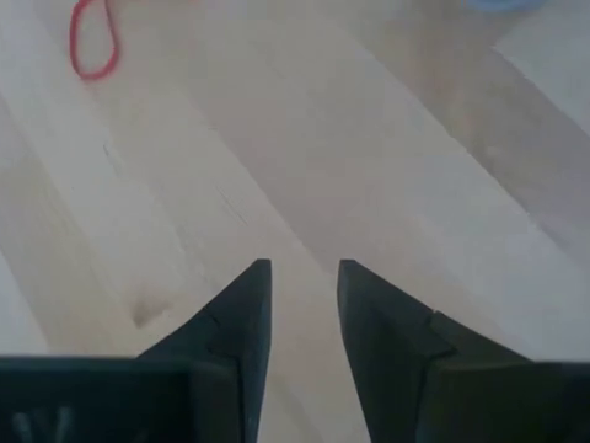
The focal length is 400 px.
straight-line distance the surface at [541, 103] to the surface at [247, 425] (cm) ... 21.1
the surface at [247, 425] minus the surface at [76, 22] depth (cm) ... -17.0
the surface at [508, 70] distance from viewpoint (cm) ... 21.3
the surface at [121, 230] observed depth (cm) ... 21.1
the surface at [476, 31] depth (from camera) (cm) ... 22.0
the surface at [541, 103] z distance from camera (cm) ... 20.8
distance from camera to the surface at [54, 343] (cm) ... 20.0
